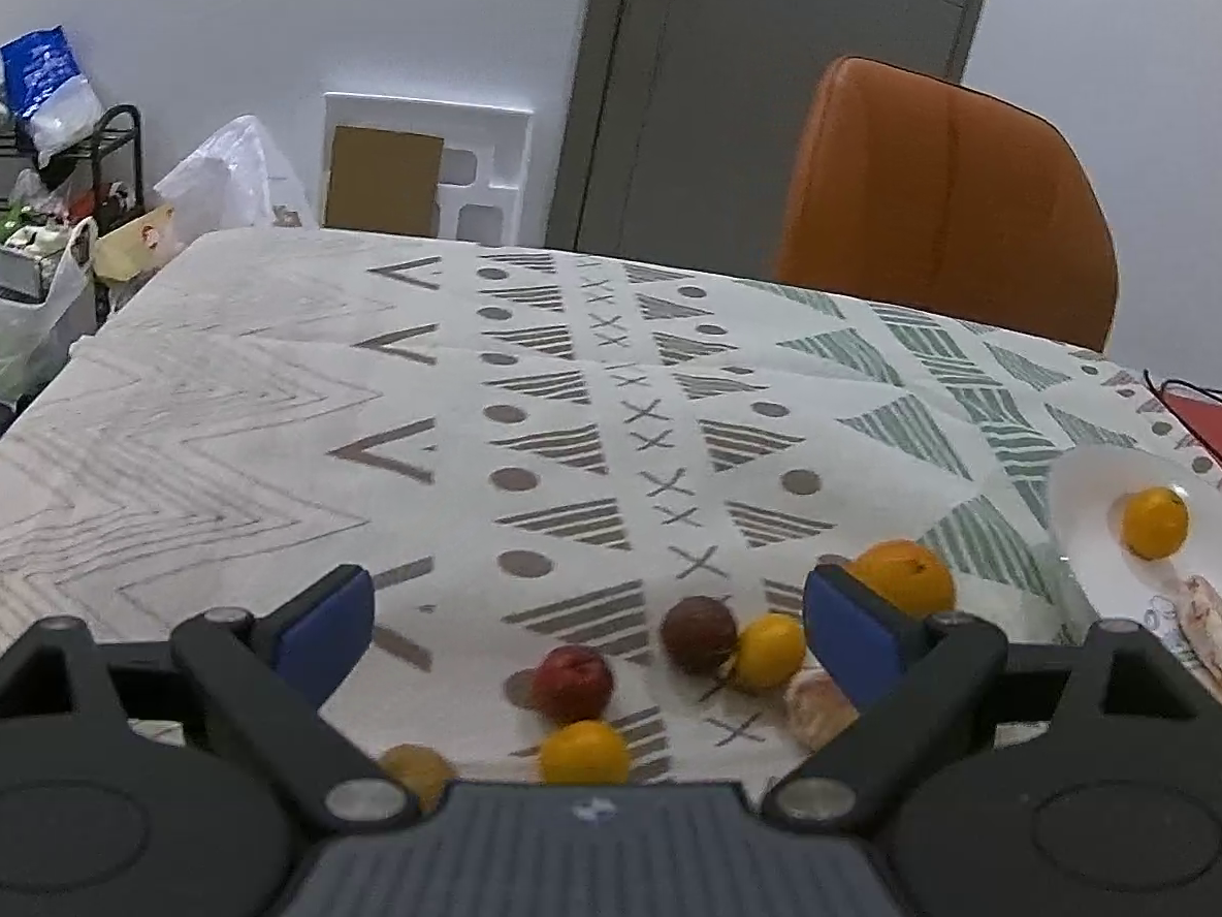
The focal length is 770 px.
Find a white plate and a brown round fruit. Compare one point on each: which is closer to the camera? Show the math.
White plate: pixel (1096, 494), depth ≈ 33.1 cm
Brown round fruit: pixel (701, 633), depth ≈ 23.0 cm
Compare the depths: 23.0 < 33.1
Closer to the camera: brown round fruit
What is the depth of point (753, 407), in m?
0.360
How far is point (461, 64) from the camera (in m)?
1.508
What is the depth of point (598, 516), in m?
0.288
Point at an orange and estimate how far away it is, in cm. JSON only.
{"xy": [1154, 516], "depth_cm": 30.9}
